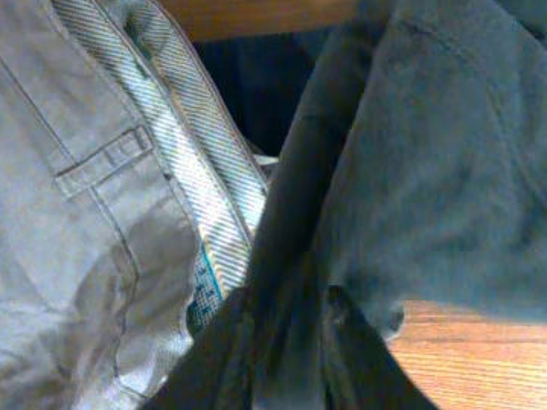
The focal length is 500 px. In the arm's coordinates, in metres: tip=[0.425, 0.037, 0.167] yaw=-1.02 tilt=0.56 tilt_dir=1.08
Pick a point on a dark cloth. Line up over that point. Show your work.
Dark cloth: pixel (526, 176)
Going straight down, the gripper lands at: (287, 312)
Offset right in the image ≈ 0.062 m
Offset up in the image ≈ 0.021 m
Image right, in the arm's axes = (cos(yaw), sin(yaw)) = (cos(-1.02), sin(-1.02)) = (0.523, -0.852)
Image up, in the arm's axes = (-sin(yaw), cos(yaw)) = (0.852, 0.523)
Move = offset right * image right + offset up * image up = 0.062 * (0.523, -0.852) + 0.021 * (0.852, 0.523) = (0.050, -0.042) m
New position = tip + move = (0.425, 0.037) + (0.050, -0.042) = (0.475, -0.005) m
Distance to move = sqrt(0.050^2 + (-0.042)^2) = 0.065 m
Already lined up (within 0.02 m)? 0.065 >= 0.02, so no
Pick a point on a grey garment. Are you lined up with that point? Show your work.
Grey garment: pixel (2, 220)
Going straight down, the gripper lands at: (287, 312)
Offset right in the image ≈ -0.157 m
Offset up in the image ≈ -0.002 m
Image right, in the arm's axes = (cos(yaw), sin(yaw)) = (cos(-1.02), sin(-1.02)) = (0.523, -0.852)
Image up, in the arm's axes = (-sin(yaw), cos(yaw)) = (0.852, 0.523)
Move = offset right * image right + offset up * image up = -0.157 * (0.523, -0.852) + (-0.002) * (0.852, 0.523) = (-0.084, 0.133) m
New position = tip + move = (0.425, 0.037) + (-0.084, 0.133) = (0.341, 0.170) m
Distance to move = sqrt((-0.084)^2 + 0.133^2) = 0.157 m
Lined up (within 0.02 m)? 0.157 >= 0.02, so no
